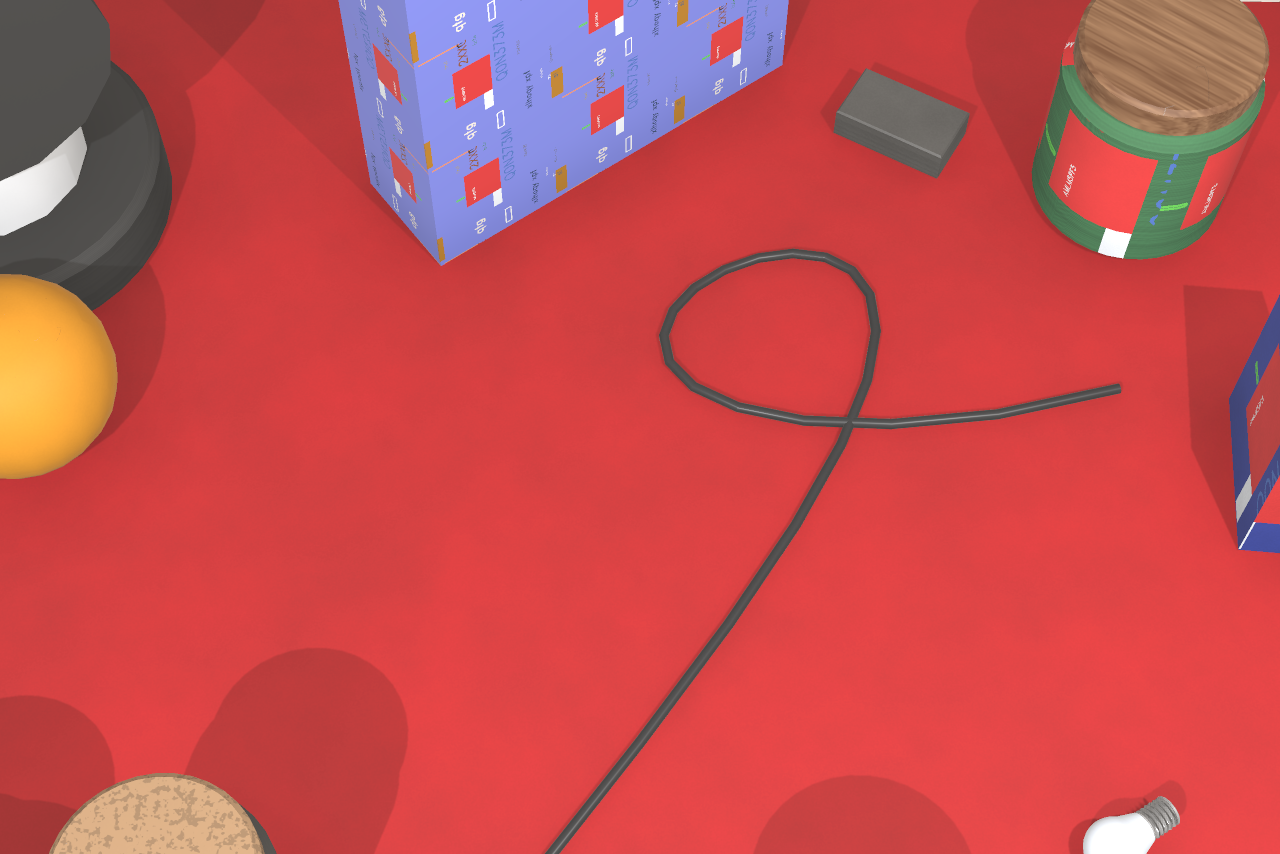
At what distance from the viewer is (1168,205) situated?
0.825 m

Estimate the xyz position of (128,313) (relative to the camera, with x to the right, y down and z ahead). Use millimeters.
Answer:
(-211, -47, 847)

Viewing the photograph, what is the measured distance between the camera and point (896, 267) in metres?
0.861

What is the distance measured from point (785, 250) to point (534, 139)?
115mm

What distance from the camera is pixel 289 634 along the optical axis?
0.775 m

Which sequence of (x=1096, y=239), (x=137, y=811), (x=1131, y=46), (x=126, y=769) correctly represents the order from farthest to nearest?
(x=1096, y=239) > (x=1131, y=46) > (x=126, y=769) > (x=137, y=811)

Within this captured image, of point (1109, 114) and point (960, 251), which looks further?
point (960, 251)

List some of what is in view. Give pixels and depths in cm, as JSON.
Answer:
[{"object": "jar", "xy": [1149, 122], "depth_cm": 78.8}, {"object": "bulb", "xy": [1131, 829], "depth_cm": 71.7}]

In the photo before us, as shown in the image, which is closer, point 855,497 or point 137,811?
point 137,811

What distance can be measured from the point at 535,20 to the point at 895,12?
22.3cm

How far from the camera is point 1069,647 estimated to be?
2.538 ft

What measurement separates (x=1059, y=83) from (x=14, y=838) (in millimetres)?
491

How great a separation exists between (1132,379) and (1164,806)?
0.188 metres

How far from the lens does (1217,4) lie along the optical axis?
2.651 ft

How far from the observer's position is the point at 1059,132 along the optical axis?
2.722 ft

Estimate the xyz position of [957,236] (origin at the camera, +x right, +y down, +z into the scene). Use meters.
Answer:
(0.134, -0.081, 0.869)

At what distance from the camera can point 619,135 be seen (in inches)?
34.36

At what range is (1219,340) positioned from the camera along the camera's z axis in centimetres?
84.4
